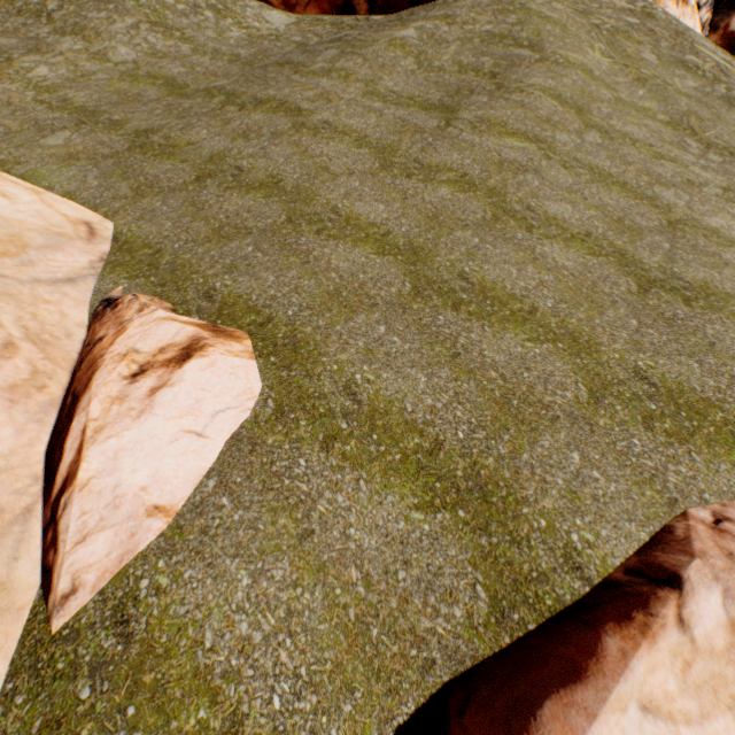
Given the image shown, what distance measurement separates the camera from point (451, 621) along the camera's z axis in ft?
11.4

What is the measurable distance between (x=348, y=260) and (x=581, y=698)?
605 cm

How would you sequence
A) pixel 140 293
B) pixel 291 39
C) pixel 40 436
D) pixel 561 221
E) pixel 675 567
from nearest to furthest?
1. pixel 675 567
2. pixel 40 436
3. pixel 140 293
4. pixel 561 221
5. pixel 291 39

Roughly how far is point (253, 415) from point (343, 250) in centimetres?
357

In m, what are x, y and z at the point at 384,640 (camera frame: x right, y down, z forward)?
(0.15, 2.47, 3.32)

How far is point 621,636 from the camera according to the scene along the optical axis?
300 centimetres

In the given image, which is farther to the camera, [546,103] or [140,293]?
[546,103]

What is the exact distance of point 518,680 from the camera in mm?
2963

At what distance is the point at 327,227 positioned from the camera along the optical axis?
7.08 metres

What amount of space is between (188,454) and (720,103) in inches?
855

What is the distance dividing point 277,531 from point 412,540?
1396mm

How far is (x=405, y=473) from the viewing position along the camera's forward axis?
425 cm

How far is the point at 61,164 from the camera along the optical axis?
923 cm

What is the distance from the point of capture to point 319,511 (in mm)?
3840

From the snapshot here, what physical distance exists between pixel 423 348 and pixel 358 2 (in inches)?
864

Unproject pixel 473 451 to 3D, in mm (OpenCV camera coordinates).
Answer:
(1280, 1017, 4430)

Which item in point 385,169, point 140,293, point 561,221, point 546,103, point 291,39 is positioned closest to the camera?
point 140,293

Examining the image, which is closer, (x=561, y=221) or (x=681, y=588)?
(x=681, y=588)

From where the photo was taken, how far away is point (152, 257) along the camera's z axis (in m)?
6.63

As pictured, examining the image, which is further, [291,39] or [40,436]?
[291,39]

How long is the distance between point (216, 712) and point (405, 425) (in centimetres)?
310

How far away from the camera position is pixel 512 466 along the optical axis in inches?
171

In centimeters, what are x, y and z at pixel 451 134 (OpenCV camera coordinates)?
(227, -624, 987)
